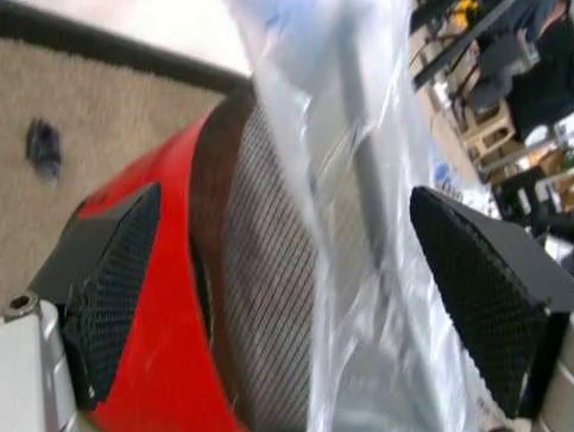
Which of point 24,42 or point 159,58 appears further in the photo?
point 159,58

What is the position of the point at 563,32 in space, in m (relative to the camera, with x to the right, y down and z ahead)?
(2.712, -1.351, 3.988)

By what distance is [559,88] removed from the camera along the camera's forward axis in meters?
3.81

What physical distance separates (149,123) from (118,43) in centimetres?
10.5

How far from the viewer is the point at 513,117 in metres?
3.94

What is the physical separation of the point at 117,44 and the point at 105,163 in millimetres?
134

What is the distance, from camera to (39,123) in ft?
1.48

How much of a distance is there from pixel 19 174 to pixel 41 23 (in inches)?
5.75

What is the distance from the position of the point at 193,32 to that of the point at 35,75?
0.768ft

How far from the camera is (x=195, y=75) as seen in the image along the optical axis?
0.70 meters

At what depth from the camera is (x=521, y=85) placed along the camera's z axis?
13.013 ft

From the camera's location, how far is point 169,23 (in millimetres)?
553

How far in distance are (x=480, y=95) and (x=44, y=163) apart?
13.915 ft

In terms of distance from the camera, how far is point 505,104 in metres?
3.96

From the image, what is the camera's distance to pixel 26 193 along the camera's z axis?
0.42 metres

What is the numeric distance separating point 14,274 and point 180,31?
0.35 meters

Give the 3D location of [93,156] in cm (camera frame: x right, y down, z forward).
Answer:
(-26.7, -6.1, 51.2)

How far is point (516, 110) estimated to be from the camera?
3.92m

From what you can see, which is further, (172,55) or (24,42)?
(172,55)

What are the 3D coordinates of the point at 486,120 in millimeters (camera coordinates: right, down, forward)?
(1990, -714, 4016)
